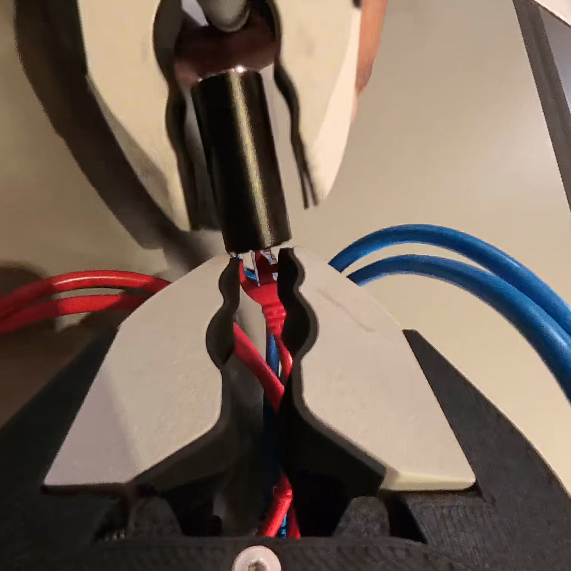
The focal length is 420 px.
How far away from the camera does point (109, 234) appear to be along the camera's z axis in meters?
0.172

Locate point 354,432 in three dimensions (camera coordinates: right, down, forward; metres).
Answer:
(0.011, 0.025, 0.072)

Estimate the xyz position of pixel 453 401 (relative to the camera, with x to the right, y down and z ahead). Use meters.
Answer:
(0.031, 0.022, 0.079)

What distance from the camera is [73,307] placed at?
0.150 m

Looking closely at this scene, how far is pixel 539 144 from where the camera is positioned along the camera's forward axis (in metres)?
0.374

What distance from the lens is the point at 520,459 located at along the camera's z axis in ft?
0.226

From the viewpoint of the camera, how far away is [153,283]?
16.4 cm

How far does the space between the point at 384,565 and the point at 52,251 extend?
158mm

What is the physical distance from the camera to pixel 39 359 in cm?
14.7

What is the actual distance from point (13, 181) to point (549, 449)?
323 mm

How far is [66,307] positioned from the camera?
0.488 feet

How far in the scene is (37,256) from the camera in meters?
0.157

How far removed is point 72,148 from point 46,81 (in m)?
0.033

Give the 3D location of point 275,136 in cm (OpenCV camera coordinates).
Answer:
(-0.7, -8.3, 23.3)

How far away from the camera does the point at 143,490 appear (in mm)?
63
